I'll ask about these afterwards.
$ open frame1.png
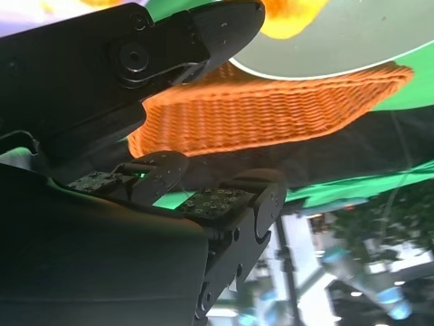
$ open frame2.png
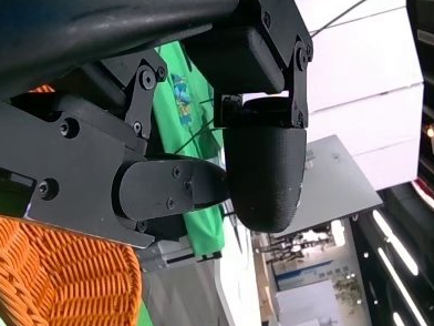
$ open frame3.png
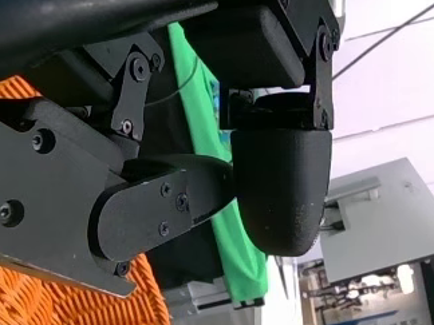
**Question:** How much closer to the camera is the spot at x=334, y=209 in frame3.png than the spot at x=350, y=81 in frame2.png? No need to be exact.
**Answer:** 20 inches

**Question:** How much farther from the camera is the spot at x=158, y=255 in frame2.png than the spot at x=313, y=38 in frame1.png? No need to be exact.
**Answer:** 28 inches

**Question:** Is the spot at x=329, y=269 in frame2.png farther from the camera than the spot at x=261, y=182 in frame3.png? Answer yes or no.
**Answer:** Yes

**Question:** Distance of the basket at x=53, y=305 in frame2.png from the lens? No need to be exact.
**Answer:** 17 inches

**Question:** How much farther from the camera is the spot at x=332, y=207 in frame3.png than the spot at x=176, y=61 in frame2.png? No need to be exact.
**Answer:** 22 inches

